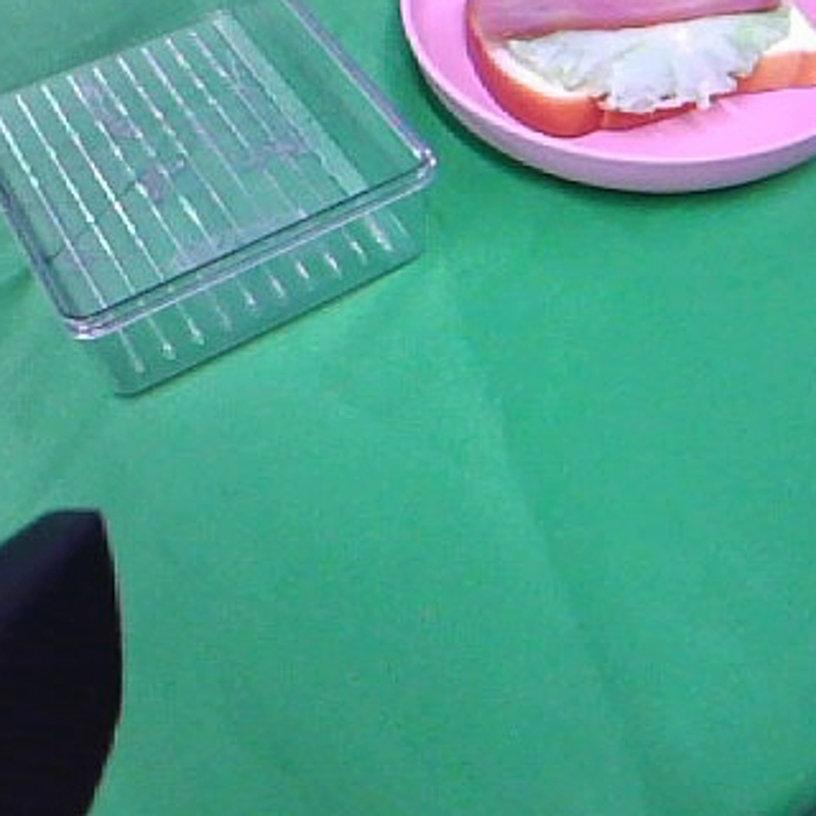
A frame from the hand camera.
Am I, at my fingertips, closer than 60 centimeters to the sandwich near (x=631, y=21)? Yes
